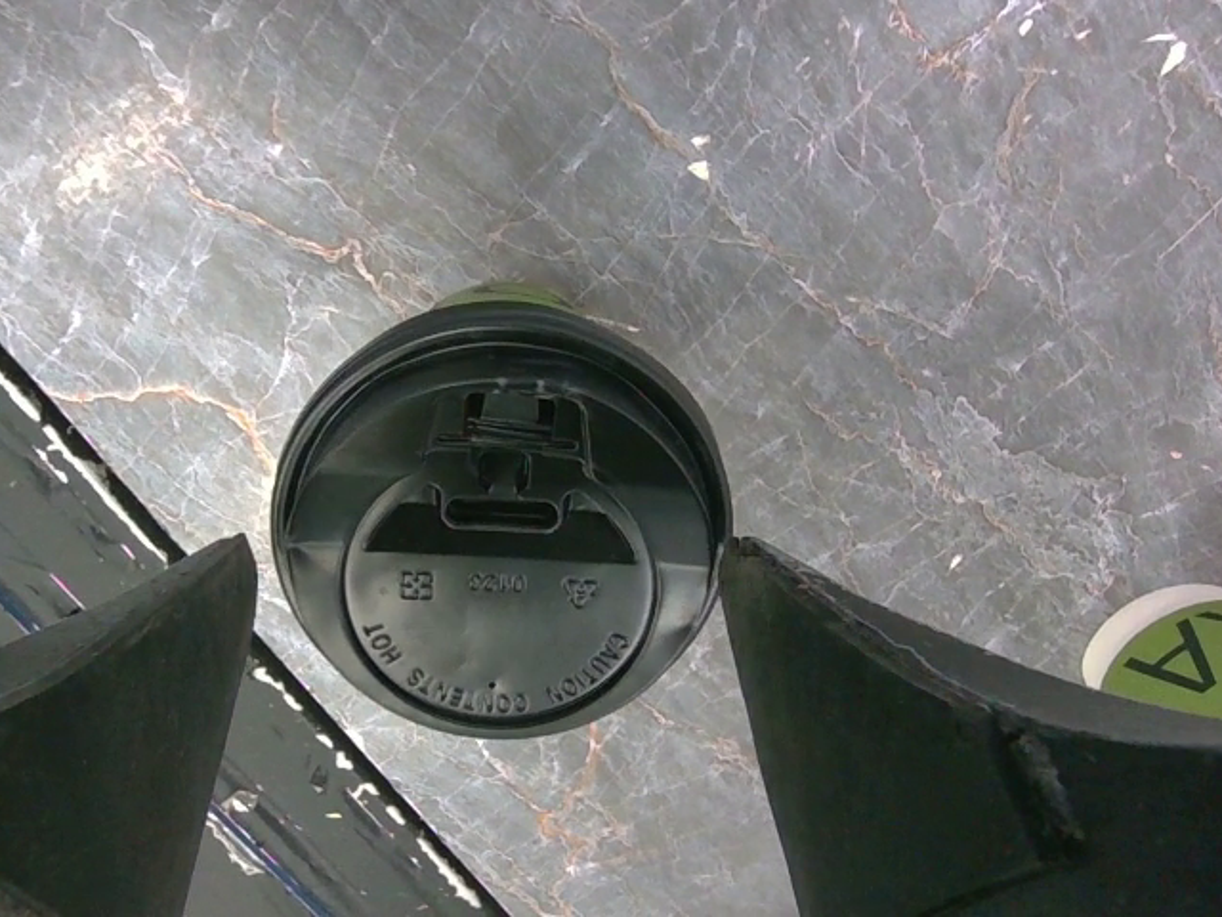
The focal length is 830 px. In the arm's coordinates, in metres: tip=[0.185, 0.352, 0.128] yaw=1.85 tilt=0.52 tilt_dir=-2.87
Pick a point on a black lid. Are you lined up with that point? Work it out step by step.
Black lid: pixel (501, 488)
Where the gripper would land: (485, 545)
Gap right in the picture ≈ 0.003 m
Gap up in the picture ≈ 0.012 m
Picture right, in the arm's axes = (cos(yaw), sin(yaw)) = (cos(1.85), sin(1.85)) = (-0.276, 0.961)
Picture up, in the arm's axes = (-sin(yaw), cos(yaw)) = (-0.961, -0.276)
Move = gap right × picture right + gap up × picture up = 0.003 × (-0.276, 0.961) + 0.012 × (-0.961, -0.276) = (-0.012, 0.000) m
New position = tip + move = (0.185, 0.352) + (-0.012, 0.000) = (0.173, 0.352) m
Distance to move = √((-0.012)² + 0.000²) = 0.012 m
Lined up (within 0.02 m)? 0.012 < 0.02, so yes
